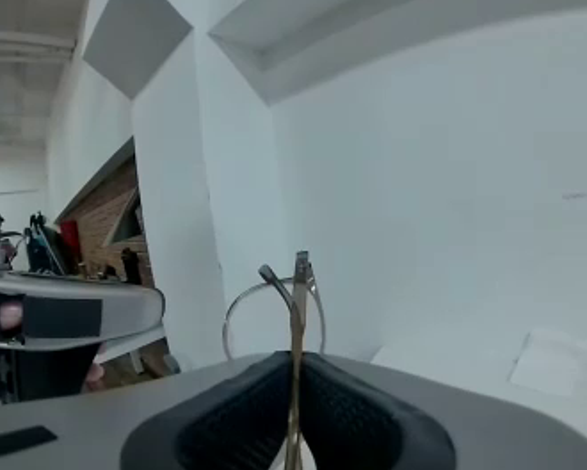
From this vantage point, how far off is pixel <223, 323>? Its depth is about 54.6 cm.
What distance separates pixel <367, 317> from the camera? 54.3 cm.
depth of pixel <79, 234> About 262.3 cm.
